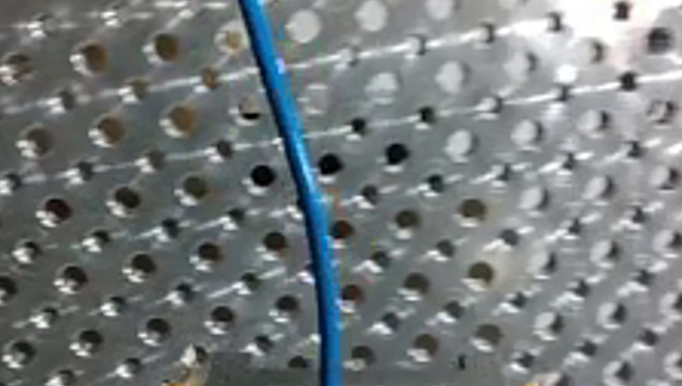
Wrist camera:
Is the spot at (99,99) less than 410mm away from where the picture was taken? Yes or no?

yes

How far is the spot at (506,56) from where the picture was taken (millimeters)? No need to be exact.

270

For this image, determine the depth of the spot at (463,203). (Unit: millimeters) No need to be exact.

279

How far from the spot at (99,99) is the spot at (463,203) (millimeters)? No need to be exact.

110

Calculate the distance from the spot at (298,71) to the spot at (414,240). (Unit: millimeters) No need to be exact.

60

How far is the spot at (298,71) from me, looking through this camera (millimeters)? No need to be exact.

265

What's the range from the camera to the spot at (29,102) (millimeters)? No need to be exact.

260

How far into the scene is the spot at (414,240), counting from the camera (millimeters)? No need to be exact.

276

